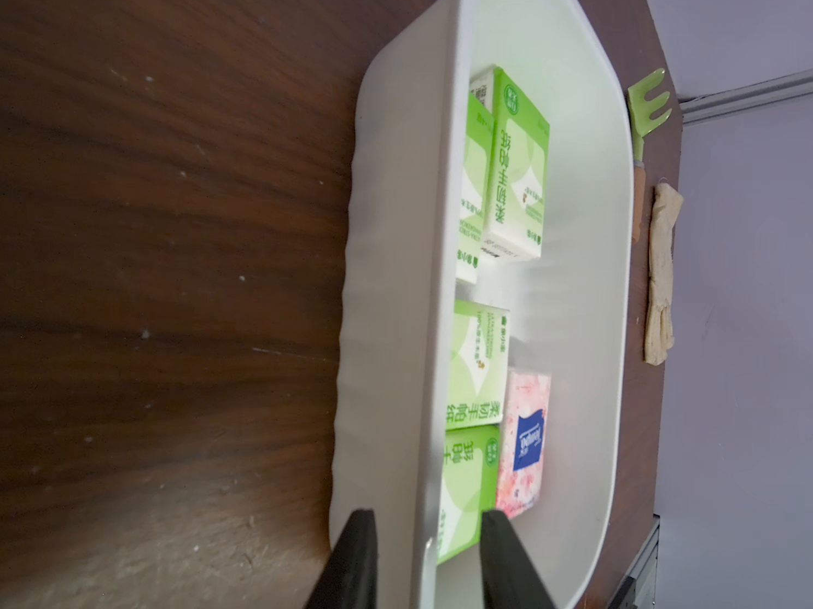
Sighting down the gripper, is the green packet located at x=471, y=446 within 2 centimetres of that line? -> Nope
What distance lies between the box located at x=478, y=323 and the tips of the gripper? (in cm) Roughly is fine. -> roughly 8 centimetres
Looking at this photo, what's the depth of the green packet located at x=471, y=446? (in cm) Roughly is fine. -> Maybe 16 centimetres.
